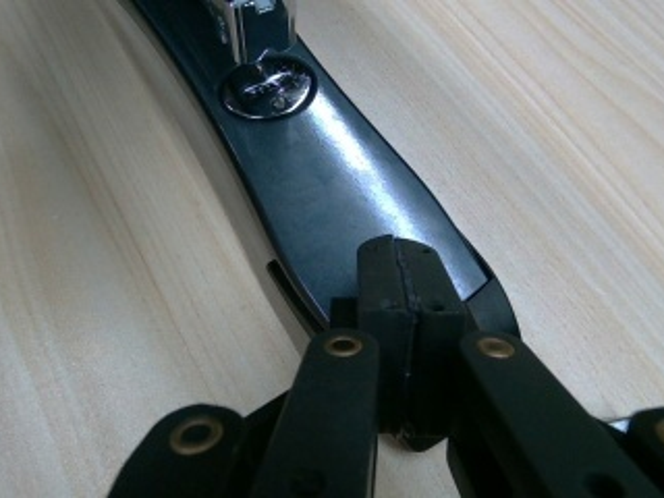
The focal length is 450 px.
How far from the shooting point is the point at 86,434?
112 mm

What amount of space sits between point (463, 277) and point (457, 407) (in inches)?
1.32

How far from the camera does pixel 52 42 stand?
0.517 feet

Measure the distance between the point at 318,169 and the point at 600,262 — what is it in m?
0.09

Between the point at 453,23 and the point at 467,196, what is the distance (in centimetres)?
7.8

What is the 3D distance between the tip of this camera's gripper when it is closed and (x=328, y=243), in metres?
0.02

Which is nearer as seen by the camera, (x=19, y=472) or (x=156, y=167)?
(x=19, y=472)

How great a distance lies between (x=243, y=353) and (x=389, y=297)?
2.27 inches

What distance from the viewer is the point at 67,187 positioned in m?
0.14

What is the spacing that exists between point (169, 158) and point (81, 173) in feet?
0.08

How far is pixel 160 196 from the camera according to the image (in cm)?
13.8

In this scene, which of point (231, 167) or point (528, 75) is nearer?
point (231, 167)

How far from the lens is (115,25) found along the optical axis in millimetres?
162

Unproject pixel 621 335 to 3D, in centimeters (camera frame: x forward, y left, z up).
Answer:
(13.0, -8.7, -2.6)

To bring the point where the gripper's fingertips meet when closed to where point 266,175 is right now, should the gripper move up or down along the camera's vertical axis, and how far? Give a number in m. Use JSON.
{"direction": "up", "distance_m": 0.027}

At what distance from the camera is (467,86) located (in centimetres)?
16.3

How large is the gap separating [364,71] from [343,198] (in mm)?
64

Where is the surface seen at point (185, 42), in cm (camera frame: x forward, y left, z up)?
(14.4, 4.6, 6.5)

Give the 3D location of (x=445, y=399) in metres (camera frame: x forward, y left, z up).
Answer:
(0.076, -0.019, -0.026)

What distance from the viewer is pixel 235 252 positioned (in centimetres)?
13.2

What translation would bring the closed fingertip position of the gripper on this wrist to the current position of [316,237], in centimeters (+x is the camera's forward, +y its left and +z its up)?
(0.7, 1.8, 0.9)

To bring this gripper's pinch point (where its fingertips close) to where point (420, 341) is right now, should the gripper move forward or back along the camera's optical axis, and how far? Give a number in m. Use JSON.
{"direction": "back", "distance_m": 0.037}

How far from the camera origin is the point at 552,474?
0.05 meters

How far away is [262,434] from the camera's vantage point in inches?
2.44

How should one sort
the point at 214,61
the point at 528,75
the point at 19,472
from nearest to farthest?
the point at 19,472 < the point at 214,61 < the point at 528,75

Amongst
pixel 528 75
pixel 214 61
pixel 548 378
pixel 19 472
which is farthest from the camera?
pixel 528 75

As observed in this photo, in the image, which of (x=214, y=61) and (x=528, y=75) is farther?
(x=528, y=75)
